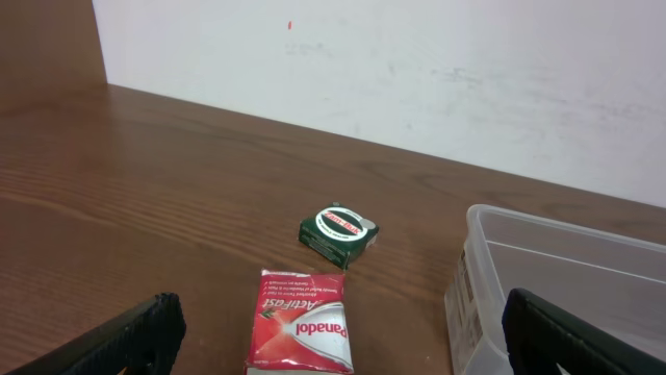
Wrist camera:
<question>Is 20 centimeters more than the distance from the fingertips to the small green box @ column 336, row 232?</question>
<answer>nope</answer>
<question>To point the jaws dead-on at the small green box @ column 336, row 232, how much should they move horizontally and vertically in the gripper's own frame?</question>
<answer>right 0.1 centimeters, down 11.9 centimeters</answer>
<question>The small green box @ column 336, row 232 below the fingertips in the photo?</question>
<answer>nope</answer>
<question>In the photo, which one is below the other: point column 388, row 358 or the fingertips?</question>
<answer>point column 388, row 358</answer>
